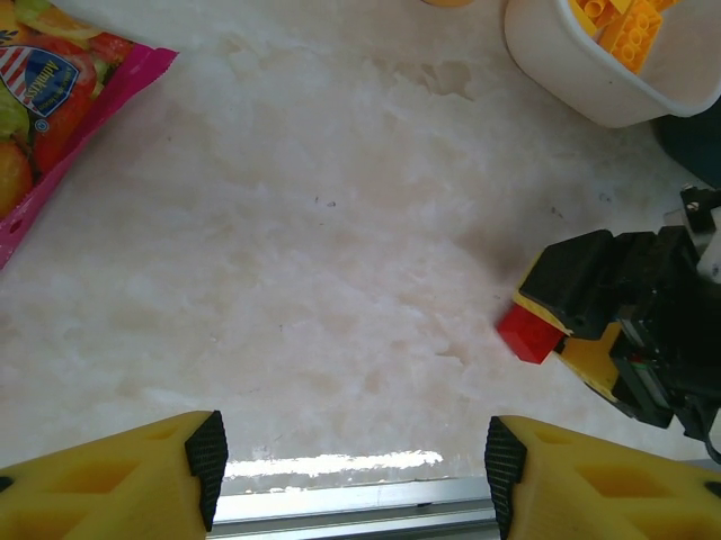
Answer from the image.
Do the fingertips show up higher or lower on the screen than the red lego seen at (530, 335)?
lower
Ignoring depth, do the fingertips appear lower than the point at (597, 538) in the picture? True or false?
false
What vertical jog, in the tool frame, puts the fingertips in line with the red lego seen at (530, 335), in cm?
9.6 down
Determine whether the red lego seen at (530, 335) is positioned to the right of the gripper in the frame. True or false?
true
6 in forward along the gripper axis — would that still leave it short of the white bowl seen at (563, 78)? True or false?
true
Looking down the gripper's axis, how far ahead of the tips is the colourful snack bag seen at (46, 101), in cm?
14.1
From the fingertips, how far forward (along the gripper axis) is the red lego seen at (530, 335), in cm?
18.1
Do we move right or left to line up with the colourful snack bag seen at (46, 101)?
left
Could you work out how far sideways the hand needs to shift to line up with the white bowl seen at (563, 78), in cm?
14.7 to the right
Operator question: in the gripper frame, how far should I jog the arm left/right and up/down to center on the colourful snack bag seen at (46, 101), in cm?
14.0 to the left, 5.5 up
